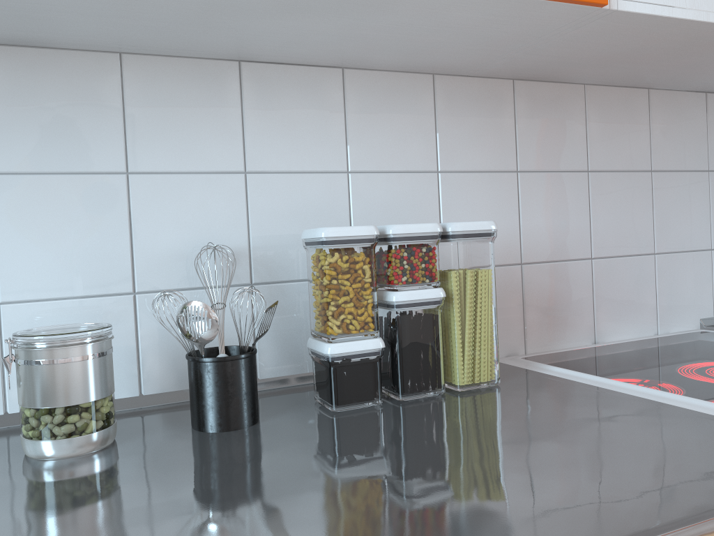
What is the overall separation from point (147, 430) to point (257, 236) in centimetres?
36

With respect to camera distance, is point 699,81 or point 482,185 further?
point 699,81

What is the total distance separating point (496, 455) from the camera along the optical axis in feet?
2.19

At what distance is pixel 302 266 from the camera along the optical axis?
1.07 meters

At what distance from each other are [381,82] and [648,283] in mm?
767

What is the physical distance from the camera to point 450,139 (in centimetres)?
118

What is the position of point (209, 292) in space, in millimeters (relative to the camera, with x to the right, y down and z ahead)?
(-197, 47, 945)

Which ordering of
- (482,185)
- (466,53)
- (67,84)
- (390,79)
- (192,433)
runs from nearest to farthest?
(192,433)
(67,84)
(466,53)
(390,79)
(482,185)

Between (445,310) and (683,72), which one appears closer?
(445,310)

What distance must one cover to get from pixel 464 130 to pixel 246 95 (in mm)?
432

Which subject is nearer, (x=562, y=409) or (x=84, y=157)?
(x=562, y=409)

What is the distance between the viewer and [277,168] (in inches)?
41.3

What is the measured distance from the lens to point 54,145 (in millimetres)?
915

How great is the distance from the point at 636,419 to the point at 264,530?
499 millimetres

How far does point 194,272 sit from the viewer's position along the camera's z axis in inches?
39.2

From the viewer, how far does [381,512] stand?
1.77ft

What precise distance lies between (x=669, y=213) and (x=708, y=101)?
0.30m

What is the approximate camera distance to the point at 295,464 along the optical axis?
671mm

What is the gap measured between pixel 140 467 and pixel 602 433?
20.8 inches

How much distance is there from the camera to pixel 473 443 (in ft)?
2.33

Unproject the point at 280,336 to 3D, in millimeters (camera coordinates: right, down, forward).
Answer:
(-98, 129, 1053)

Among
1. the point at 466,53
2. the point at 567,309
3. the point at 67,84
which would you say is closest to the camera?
the point at 67,84

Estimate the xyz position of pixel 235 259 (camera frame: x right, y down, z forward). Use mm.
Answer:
(-162, -3, 972)
